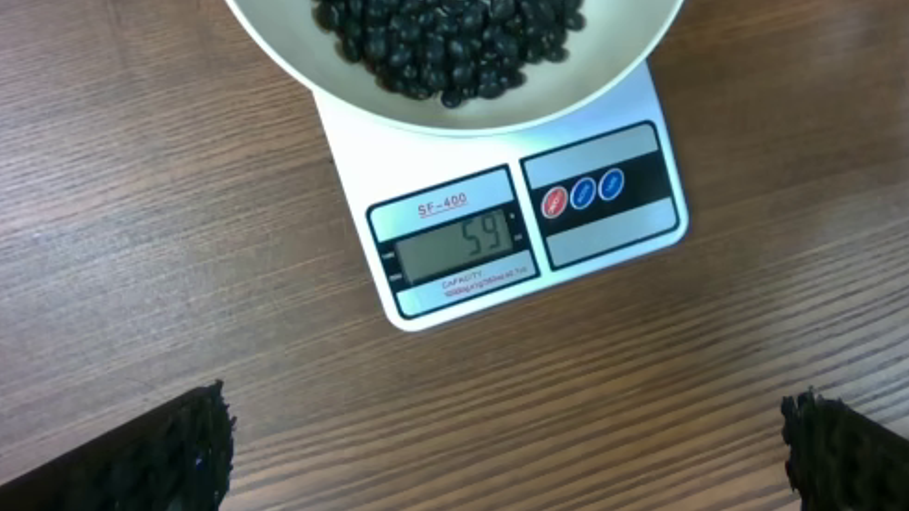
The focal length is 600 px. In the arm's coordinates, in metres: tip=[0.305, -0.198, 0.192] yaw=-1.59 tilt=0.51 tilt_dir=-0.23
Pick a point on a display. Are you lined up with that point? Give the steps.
Display: at (437, 250)
Spot straight below the gripper: (474, 299)
Offset right in the image ≈ -0.016 m
Offset up in the image ≈ 0.023 m
Image right, in the arm's axes = (cos(yaw), sin(yaw)) = (cos(-1.59), sin(-1.59)) = (-0.019, -1.000)
Image up, in the arm's axes = (-sin(yaw), cos(yaw)) = (1.000, -0.019)
Move = offset right × image right + offset up × image up = -0.016 × (-0.019, -1.000) + 0.023 × (1.000, -0.019) = (0.023, 0.016) m
New position = tip + move = (0.305, -0.198) + (0.023, 0.016) = (0.328, -0.182) m
Distance to move = √(0.023² + 0.016²) = 0.028 m
Lined up (within 0.02 m)? 0.028 ≥ 0.02, so no
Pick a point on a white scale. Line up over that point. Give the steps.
White scale: at (498, 213)
Spot straight below the gripper: (474, 299)
Offset right in the image ≈ 0.011 m
Offset up in the image ≈ 0.040 m
Image right, in the arm's axes = (cos(yaw), sin(yaw)) = (cos(-1.59), sin(-1.59)) = (-0.019, -1.000)
Image up, in the arm's axes = (-sin(yaw), cos(yaw)) = (1.000, -0.019)
Move = offset right × image right + offset up × image up = 0.011 × (-0.019, -1.000) + 0.040 × (1.000, -0.019) = (0.040, -0.012) m
New position = tip + move = (0.305, -0.198) + (0.040, -0.012) = (0.345, -0.210) m
Distance to move = √(0.040² + (-0.012)²) = 0.042 m
Already lined up (within 0.02 m)? 0.042 ≥ 0.02, so no
